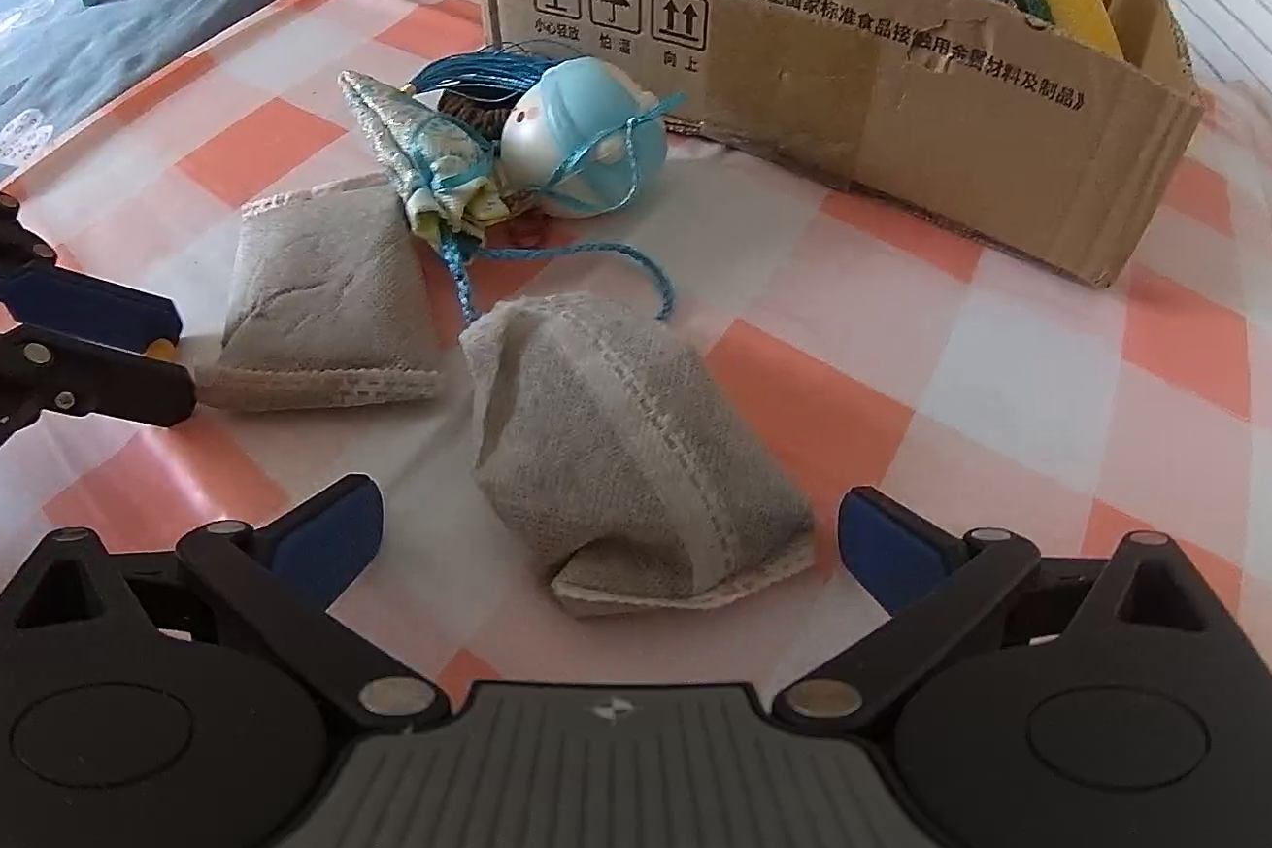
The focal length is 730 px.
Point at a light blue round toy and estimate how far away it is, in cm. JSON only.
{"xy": [585, 133], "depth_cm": 19.4}
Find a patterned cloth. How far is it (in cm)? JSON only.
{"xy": [904, 356], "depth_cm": 19.0}
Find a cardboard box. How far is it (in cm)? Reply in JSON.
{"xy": [925, 93], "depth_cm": 19.3}
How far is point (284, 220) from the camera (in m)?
0.20
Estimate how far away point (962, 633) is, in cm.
6.3
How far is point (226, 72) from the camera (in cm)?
29.8
